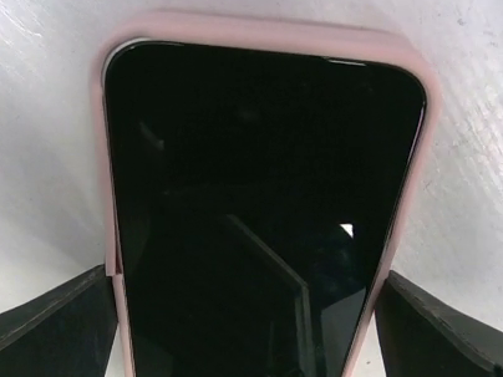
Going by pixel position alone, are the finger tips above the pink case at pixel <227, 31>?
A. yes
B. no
B.
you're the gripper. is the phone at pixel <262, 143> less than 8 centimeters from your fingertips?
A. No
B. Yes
B.
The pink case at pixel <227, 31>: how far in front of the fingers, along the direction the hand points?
1.4 centimeters
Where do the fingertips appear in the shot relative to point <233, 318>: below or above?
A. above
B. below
A.
